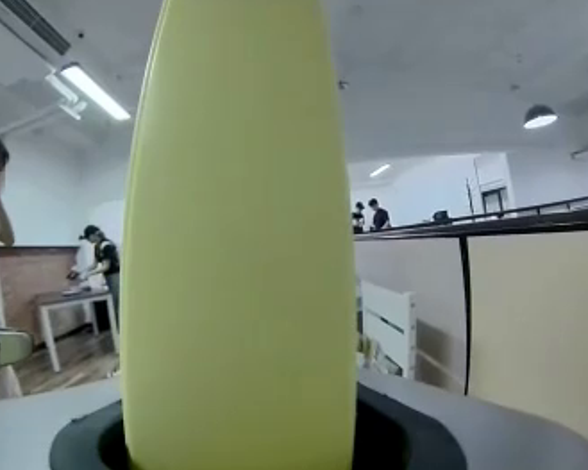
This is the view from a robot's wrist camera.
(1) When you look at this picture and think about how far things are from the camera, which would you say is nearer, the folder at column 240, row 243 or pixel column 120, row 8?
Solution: folder at column 240, row 243
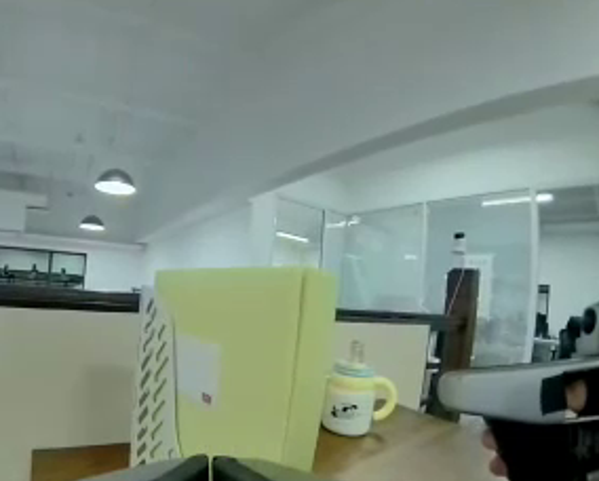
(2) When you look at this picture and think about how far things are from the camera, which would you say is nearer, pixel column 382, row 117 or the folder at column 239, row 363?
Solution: folder at column 239, row 363
